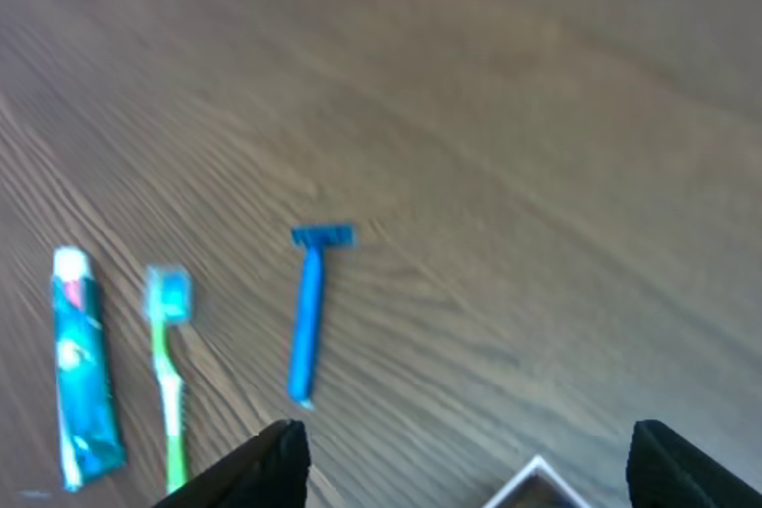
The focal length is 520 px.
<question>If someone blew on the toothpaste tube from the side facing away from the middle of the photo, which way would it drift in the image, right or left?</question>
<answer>right</answer>
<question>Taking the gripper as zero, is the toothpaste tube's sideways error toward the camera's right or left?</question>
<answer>left</answer>
